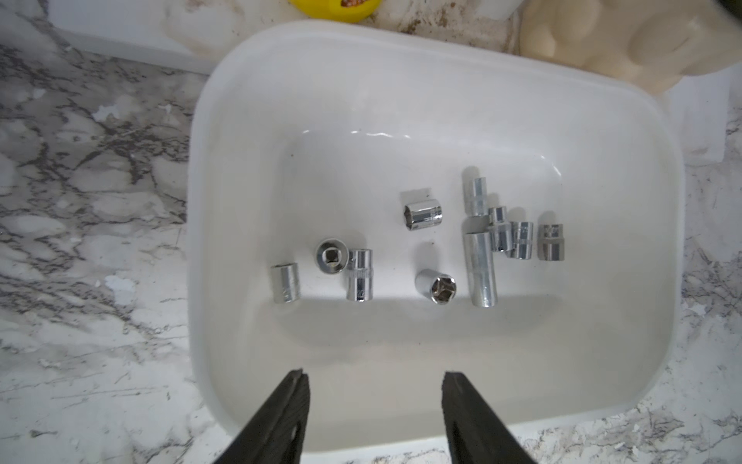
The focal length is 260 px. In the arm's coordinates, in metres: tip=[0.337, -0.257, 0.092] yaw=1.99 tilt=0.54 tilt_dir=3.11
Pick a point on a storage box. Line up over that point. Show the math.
Storage box: at (201, 180)
Where the gripper would land: (345, 320)
Offset right in the image: about -0.061 m
Offset up in the image: about 0.070 m
Image right, in the arm's axes = (cos(yaw), sin(yaw)) = (cos(1.99), sin(1.99)) = (-0.407, 0.913)
Image up, in the arm's axes = (-sin(yaw), cos(yaw)) = (-0.913, -0.407)
Move = offset right * image right + offset up * image up = -0.061 * (-0.407, 0.913) + 0.070 * (-0.913, -0.407) = (-0.039, -0.084) m
Goal = tip + move = (0.337, -0.257) + (-0.039, -0.084) = (0.298, -0.341) m
Distance to move = sqrt((-0.039)^2 + (-0.084)^2) = 0.093 m
Lined up to begin with (within 0.02 m)? 0.093 >= 0.02, so no
